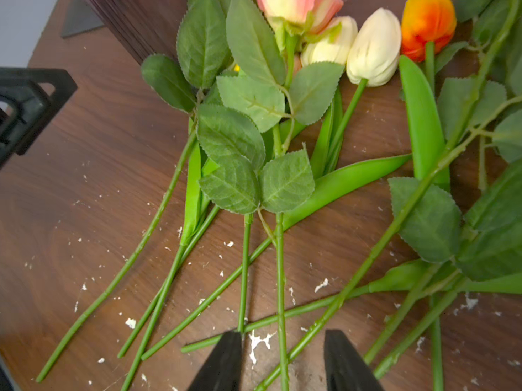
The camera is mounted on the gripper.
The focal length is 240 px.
L/R of the pale tulip at pixel (373, 54) w.r.t. gripper: right
L/R of the orange tulip at pixel (428, 22) w.r.t. gripper: right
Wrist-cam up/down from the gripper axis toward the pale tulip at pixel (373, 54): up
camera range to the orange tulip at pixel (428, 22): 0.15 metres
